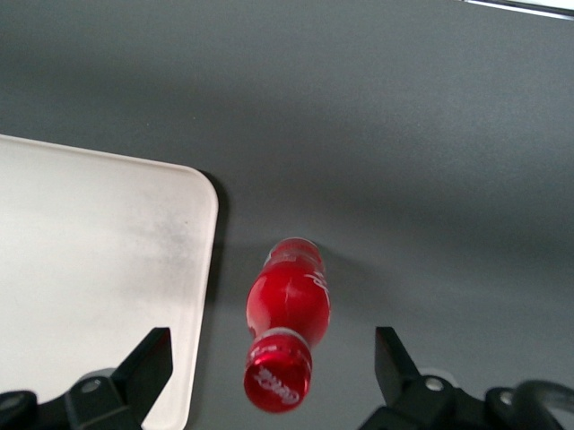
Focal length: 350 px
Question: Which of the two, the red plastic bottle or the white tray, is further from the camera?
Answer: white tray

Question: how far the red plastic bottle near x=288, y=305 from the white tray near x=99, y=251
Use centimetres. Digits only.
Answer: 22.6

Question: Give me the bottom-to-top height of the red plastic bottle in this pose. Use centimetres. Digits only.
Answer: 18.4

